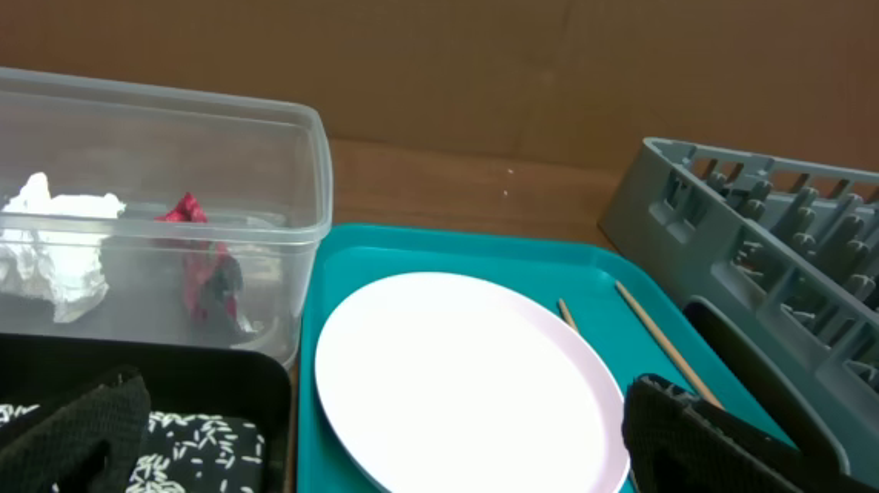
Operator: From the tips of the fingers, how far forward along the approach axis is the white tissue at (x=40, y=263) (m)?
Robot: ~0.133 m
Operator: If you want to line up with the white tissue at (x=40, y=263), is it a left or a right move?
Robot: Left
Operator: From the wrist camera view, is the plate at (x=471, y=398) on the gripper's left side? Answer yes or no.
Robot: No
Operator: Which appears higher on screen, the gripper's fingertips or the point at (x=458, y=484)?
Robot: The gripper's fingertips
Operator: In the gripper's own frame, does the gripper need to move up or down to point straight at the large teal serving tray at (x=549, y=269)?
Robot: Down
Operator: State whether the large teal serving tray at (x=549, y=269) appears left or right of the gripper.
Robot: Right
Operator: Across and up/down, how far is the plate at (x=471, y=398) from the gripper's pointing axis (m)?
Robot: 0.049 m to the right, 0.156 m down
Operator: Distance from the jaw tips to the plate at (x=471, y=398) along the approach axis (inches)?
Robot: ~5.9 in
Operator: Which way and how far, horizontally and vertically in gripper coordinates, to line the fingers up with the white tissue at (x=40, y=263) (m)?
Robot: 0.167 m to the left, 0.052 m down
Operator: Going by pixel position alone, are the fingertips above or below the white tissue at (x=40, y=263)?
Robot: Below
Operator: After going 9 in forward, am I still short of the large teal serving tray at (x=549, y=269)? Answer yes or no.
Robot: Yes
